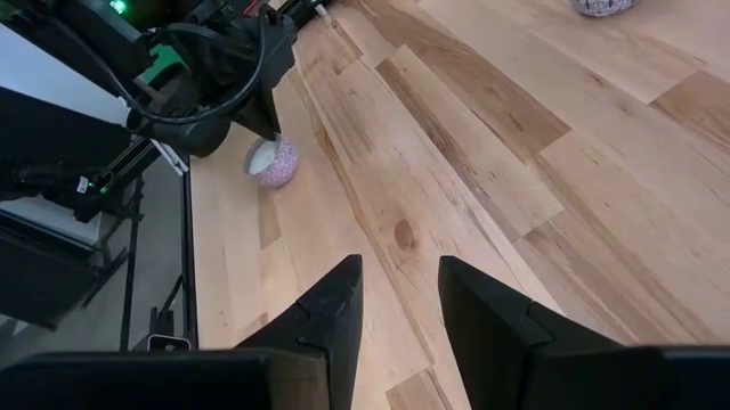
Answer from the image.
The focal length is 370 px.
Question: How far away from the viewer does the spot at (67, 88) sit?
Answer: Around 229.6 cm.

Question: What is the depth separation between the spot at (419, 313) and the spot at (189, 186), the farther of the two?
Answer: Around 28.1 cm.

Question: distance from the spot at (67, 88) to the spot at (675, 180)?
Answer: Around 303.6 cm.

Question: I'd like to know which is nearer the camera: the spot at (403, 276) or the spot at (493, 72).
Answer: The spot at (403, 276).

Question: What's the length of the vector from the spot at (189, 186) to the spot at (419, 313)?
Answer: Around 43.4 cm.

